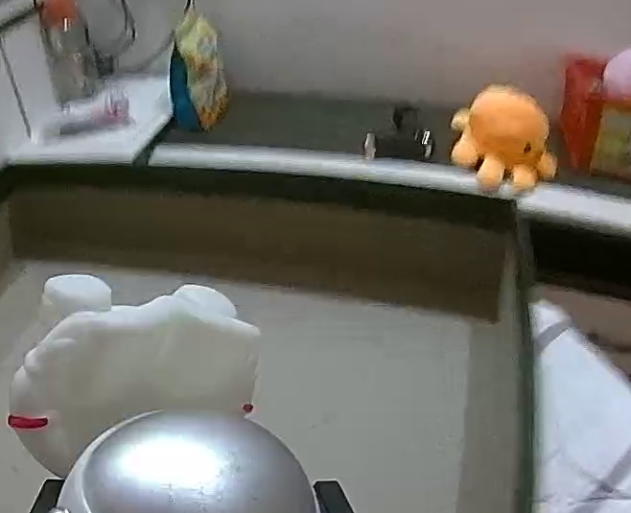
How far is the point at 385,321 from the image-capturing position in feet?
0.900

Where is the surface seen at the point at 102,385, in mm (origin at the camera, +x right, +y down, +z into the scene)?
(-36, 22, 95)

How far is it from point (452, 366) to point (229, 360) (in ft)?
0.553

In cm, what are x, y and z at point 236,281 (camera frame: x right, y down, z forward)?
(-4.0, 1.2, 29.5)

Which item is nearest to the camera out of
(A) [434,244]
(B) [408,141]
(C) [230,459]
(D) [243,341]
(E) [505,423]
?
(C) [230,459]

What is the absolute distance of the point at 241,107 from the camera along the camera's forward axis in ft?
4.070

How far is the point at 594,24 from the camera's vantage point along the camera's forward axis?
105.1 centimetres

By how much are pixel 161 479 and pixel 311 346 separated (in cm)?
18.3

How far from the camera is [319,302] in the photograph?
284 millimetres

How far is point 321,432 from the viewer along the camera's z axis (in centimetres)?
22.5

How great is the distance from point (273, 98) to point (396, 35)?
0.999 feet

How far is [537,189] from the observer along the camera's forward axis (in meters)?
0.967

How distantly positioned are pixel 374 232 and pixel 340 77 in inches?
41.07

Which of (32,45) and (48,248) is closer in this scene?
(48,248)

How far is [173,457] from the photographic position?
0.270 feet

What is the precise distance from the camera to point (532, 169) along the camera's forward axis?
97.5 centimetres

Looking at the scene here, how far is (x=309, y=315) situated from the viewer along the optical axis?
277mm

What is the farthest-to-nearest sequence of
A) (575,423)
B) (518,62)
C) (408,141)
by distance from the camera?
(518,62) > (408,141) > (575,423)

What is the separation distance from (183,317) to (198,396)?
0.014 meters

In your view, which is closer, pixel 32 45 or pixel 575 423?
pixel 575 423

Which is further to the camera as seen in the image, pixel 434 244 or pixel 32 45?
pixel 32 45

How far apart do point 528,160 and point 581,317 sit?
286 millimetres

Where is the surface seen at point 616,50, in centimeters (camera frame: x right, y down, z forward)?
(64.1, -44.1, 106.9)
